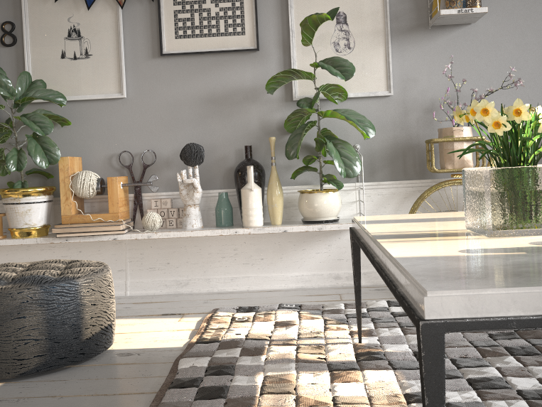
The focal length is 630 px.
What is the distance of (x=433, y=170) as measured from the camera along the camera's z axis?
3379 mm

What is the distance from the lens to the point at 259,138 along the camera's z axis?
3.67 metres

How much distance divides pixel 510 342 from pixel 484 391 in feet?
1.69

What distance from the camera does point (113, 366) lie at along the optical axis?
2.39 metres

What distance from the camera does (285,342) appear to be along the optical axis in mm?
2486

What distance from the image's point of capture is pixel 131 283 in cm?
374

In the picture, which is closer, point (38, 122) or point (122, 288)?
point (38, 122)

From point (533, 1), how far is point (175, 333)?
106 inches

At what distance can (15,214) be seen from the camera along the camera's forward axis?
3451mm

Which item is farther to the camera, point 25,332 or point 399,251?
point 25,332

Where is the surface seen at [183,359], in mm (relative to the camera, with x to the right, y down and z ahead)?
(-320, 569, 2341)

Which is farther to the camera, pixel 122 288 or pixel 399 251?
pixel 122 288

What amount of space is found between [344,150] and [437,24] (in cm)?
96

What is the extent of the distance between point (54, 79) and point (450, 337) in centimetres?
264

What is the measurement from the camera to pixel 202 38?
363cm

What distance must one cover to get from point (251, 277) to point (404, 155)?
114 cm

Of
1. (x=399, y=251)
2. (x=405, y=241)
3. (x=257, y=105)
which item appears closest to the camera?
(x=399, y=251)

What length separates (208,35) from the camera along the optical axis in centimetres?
362

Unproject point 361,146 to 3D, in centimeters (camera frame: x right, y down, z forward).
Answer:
(53, -33, 364)

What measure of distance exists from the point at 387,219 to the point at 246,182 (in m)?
1.43

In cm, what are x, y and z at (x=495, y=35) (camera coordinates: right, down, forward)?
(130, -97, 356)

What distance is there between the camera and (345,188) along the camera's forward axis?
3.65 m

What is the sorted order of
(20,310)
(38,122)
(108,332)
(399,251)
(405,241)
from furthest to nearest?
(38,122) > (108,332) > (20,310) > (405,241) > (399,251)
